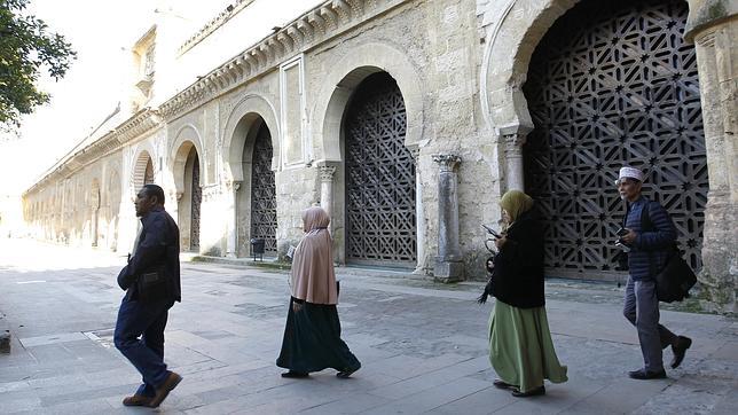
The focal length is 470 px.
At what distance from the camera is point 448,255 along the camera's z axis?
8484 millimetres

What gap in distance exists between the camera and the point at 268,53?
45.3ft

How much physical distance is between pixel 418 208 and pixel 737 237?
5.38 m

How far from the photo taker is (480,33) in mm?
8484

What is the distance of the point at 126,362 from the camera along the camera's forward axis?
13.4 ft

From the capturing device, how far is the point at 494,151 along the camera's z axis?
8086mm

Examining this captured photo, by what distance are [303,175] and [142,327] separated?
9.54m

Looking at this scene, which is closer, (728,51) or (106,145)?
(728,51)

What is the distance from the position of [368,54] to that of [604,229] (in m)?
6.25

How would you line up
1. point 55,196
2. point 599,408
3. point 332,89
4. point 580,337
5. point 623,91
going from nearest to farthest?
1. point 599,408
2. point 580,337
3. point 623,91
4. point 332,89
5. point 55,196

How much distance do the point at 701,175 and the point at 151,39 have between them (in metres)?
23.8

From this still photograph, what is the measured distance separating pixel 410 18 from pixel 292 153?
15.8 ft

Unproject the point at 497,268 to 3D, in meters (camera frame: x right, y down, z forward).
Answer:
(0.85, 0.40, 3.12)

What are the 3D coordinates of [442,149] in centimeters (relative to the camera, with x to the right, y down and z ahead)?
(140, -110, 896)

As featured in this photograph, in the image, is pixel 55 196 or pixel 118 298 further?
pixel 55 196

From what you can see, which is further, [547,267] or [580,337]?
[547,267]

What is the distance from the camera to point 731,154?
518 centimetres

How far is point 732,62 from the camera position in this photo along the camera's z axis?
5.12m

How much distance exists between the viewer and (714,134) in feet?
17.8

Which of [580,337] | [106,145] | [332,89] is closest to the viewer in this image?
[580,337]

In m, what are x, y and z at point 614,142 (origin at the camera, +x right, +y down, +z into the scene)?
(3.91, -1.03, 7.52)

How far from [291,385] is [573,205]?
20.5 feet

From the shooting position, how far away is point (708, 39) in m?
5.37
